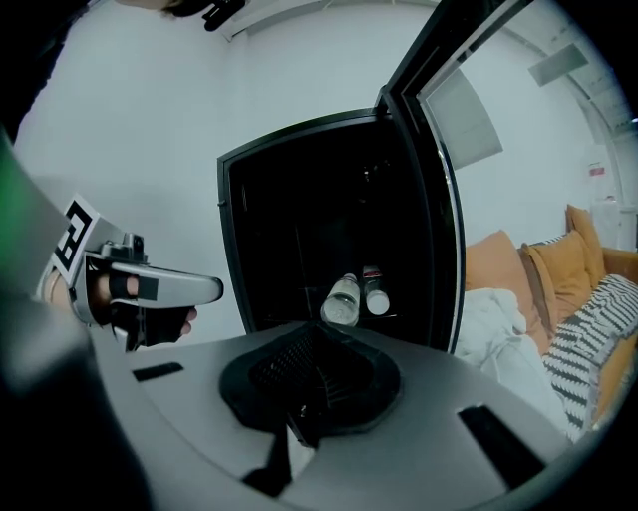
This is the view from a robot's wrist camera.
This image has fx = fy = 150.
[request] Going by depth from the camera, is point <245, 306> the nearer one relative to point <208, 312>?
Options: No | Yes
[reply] Yes
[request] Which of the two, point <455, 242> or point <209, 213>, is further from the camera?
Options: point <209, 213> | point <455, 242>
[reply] point <209, 213>
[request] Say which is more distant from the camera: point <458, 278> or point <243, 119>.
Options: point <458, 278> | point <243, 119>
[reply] point <243, 119>
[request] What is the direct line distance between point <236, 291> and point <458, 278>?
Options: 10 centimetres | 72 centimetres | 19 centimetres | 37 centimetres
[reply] 37 centimetres
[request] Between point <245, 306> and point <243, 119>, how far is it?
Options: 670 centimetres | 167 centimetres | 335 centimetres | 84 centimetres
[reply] 84 centimetres
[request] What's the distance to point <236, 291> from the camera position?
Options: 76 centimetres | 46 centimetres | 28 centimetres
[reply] 28 centimetres
